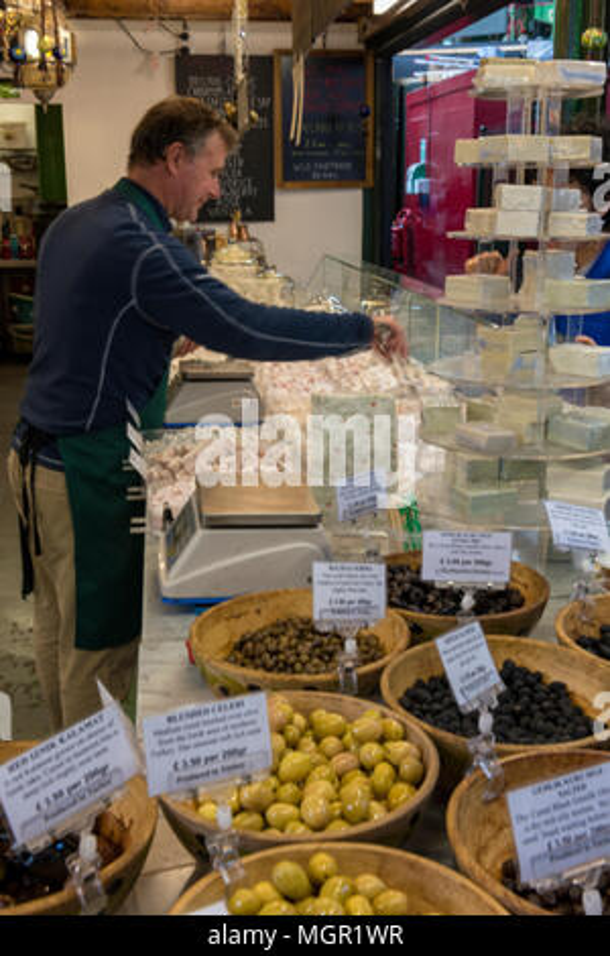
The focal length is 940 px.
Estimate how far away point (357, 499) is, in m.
2.059
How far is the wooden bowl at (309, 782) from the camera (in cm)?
122.9
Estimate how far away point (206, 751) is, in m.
1.200
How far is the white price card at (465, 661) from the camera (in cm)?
144.0
